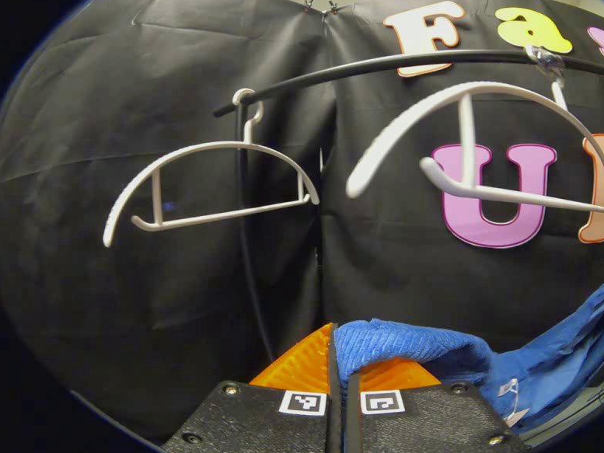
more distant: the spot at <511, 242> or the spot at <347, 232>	the spot at <347, 232>
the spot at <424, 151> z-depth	545 mm
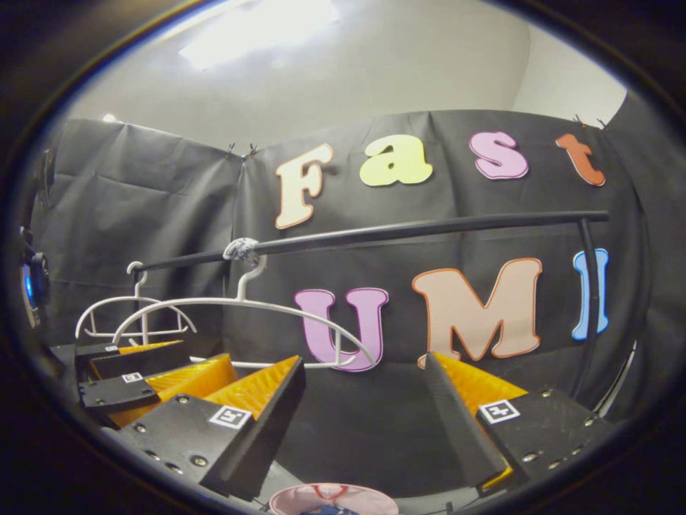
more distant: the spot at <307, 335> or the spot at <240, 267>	the spot at <240, 267>
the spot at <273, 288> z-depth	741 mm
